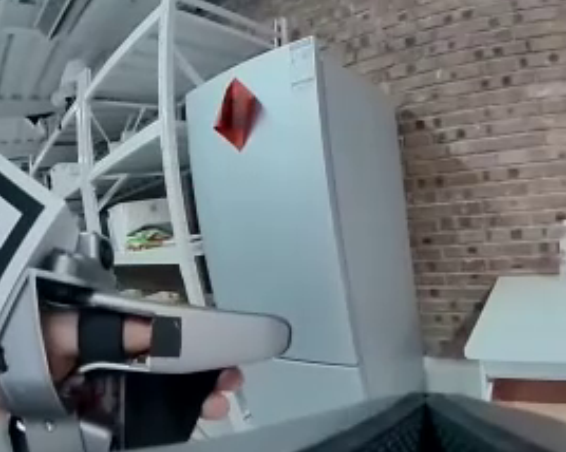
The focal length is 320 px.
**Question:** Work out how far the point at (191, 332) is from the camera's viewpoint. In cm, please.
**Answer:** 15.9 cm

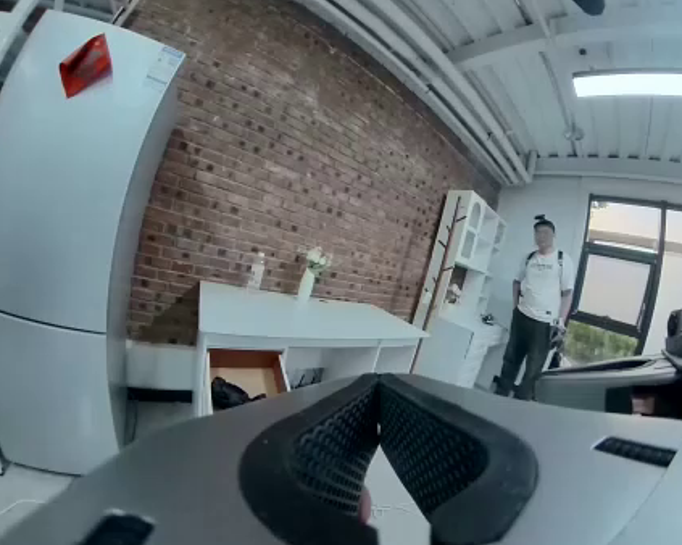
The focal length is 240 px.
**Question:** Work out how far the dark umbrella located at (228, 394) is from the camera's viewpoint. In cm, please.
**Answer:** 76.7 cm

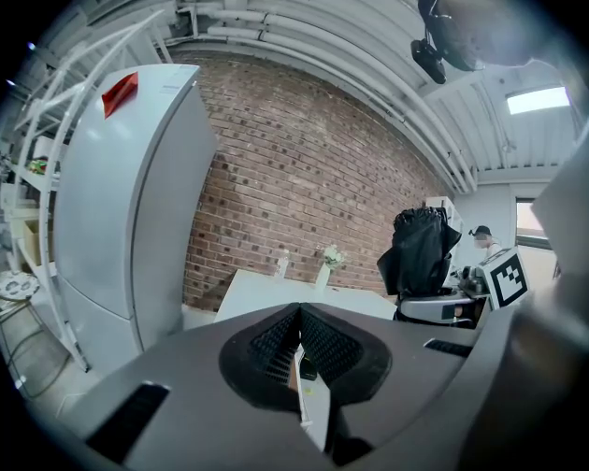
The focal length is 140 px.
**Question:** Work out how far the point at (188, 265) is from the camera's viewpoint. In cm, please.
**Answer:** 81.3 cm

